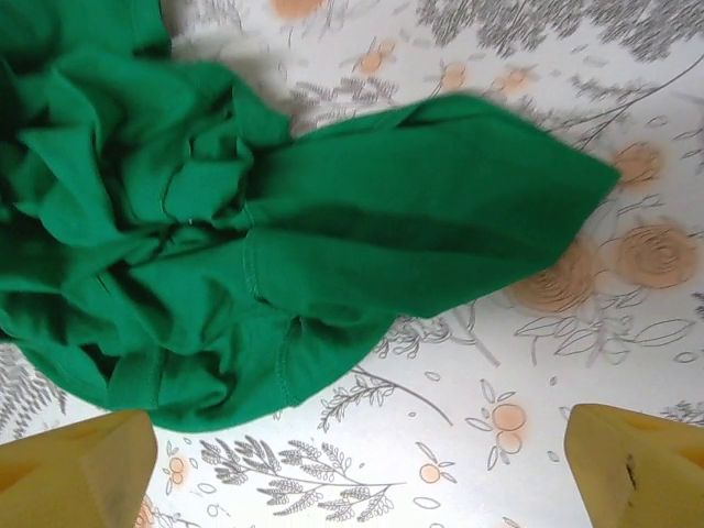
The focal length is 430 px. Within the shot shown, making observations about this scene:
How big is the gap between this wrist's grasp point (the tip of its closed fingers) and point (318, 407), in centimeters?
12.4

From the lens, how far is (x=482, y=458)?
18.0 centimetres

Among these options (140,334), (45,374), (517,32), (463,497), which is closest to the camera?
(463,497)

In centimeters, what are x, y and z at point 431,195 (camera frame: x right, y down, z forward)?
(3.5, -3.1, 19.5)

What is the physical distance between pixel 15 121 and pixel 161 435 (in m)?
0.189

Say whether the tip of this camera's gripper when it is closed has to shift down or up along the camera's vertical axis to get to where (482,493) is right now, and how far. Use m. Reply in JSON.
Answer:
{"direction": "down", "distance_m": 0.060}

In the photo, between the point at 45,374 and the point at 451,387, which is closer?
the point at 451,387

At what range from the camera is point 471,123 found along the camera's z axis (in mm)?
198

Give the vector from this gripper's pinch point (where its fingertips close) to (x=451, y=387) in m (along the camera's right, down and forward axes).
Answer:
(0.041, 0.019, 0.096)

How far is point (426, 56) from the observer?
0.727 feet

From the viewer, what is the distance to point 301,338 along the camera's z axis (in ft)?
0.634

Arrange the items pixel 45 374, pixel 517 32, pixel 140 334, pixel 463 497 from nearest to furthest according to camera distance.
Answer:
pixel 463 497 → pixel 517 32 → pixel 140 334 → pixel 45 374

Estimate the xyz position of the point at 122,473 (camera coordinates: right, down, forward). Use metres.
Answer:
(-0.045, 0.041, 0.083)

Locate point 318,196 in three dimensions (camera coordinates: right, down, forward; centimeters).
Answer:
(-1.8, -3.3, 21.3)

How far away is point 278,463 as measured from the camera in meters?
0.213

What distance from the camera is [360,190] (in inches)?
8.12

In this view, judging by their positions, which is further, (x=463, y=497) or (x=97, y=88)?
(x=97, y=88)

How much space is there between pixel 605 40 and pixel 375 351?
0.578ft

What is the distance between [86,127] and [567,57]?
0.224 m

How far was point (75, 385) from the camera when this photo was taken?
26.1cm

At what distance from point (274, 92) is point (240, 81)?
0.025 metres

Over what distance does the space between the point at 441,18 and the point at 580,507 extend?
234mm

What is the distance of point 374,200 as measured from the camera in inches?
7.98

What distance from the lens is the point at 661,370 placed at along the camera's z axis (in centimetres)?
16.3

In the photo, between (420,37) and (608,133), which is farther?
(420,37)

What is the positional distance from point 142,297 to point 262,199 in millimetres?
82

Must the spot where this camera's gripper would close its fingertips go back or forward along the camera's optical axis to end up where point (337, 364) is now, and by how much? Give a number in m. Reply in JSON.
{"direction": "forward", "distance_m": 0.092}
